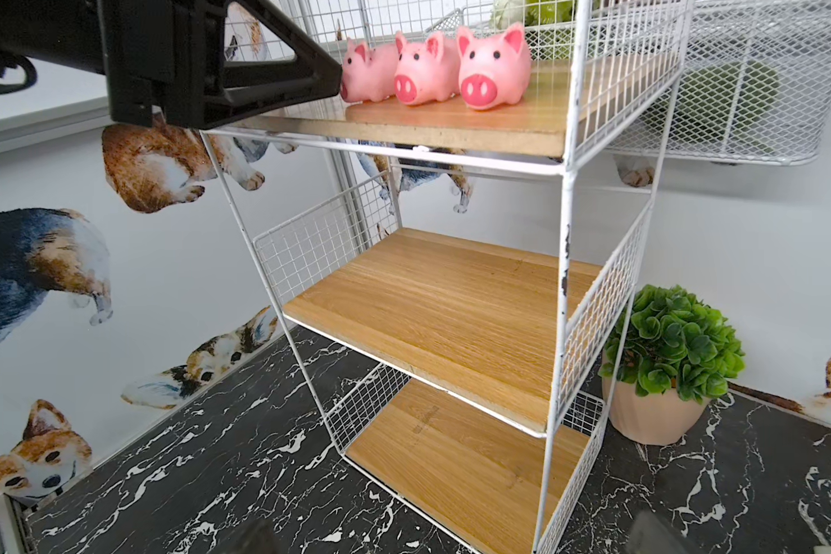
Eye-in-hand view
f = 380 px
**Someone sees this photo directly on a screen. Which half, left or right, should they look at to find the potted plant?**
right

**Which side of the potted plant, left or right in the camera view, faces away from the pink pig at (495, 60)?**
right

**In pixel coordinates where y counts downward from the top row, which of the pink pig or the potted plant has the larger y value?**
the potted plant

